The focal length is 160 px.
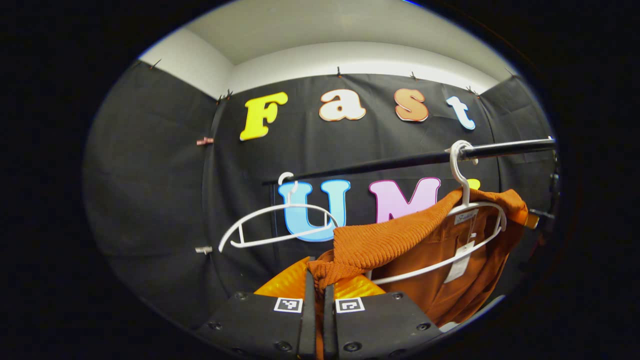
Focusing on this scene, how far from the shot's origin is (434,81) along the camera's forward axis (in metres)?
0.66

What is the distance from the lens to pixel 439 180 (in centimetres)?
60.0

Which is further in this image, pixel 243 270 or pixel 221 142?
pixel 221 142

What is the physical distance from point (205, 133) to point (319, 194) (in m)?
0.90

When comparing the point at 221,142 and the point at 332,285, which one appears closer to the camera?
the point at 332,285

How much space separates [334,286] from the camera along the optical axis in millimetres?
86

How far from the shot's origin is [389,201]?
2.135 feet

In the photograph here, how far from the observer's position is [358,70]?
816mm

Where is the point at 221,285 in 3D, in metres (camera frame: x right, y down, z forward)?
(-0.634, 0.755, 0.672)

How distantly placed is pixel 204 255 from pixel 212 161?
0.65m

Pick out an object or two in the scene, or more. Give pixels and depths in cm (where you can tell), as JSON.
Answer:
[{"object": "dark rail", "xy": [400, 161], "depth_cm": 21.0}, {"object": "white hanger", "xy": [465, 199]}, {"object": "paper tag", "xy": [456, 271]}, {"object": "rust-orange ribbed garment", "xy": [440, 250]}]

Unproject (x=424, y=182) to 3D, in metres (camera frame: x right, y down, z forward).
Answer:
(0.478, 0.001, 0.623)

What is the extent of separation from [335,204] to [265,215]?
35.2 cm

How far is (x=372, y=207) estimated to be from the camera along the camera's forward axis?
66.2cm

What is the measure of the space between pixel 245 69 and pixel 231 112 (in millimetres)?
771

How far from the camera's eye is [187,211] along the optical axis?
2.127 feet

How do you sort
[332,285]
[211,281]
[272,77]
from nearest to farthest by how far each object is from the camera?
[332,285]
[211,281]
[272,77]

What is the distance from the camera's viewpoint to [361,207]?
26.42 inches
